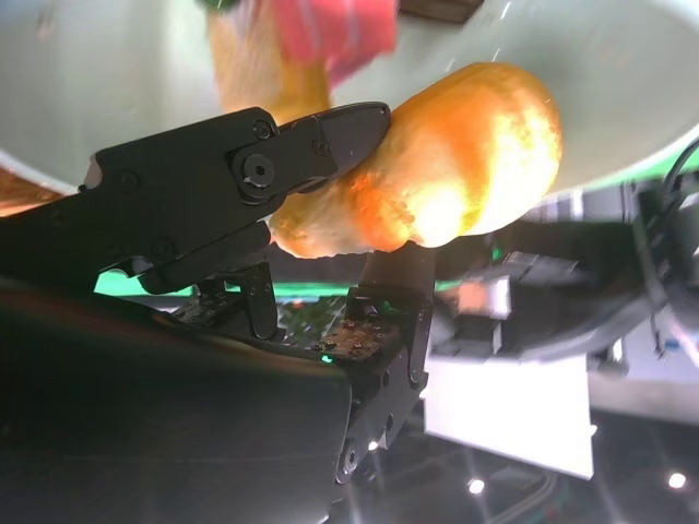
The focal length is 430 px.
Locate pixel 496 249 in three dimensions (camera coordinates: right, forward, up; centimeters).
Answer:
(7.4, 22.3, 0.6)

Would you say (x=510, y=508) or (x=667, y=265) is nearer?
(x=667, y=265)

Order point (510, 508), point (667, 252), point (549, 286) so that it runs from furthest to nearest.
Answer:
point (510, 508) > point (549, 286) > point (667, 252)

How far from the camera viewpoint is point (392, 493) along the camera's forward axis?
373.9cm

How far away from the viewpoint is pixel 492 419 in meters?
2.291

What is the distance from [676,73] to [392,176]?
8.2cm

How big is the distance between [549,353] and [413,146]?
0.645 feet

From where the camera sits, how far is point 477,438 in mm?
2363

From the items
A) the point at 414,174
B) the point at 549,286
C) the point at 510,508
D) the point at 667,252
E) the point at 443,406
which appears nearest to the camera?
the point at 414,174

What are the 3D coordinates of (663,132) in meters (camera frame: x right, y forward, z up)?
(0.091, 0.123, 0.038)

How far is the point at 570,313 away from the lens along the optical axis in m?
0.237

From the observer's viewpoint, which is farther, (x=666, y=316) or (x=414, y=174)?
(x=666, y=316)

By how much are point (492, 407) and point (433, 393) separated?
40.4 cm

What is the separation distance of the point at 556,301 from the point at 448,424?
8.211 feet

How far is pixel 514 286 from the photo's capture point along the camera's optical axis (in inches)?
9.88

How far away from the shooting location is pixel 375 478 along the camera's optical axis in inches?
156.60

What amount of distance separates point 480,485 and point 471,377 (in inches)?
74.40

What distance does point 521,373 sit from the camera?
7.076 ft

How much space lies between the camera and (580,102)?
158 mm

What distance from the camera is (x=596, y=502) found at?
3212mm

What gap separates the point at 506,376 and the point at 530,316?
2.163 metres

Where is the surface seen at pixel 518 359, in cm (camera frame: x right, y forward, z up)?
(10.3, 26.6, -6.2)

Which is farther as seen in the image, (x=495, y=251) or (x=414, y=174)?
(x=495, y=251)
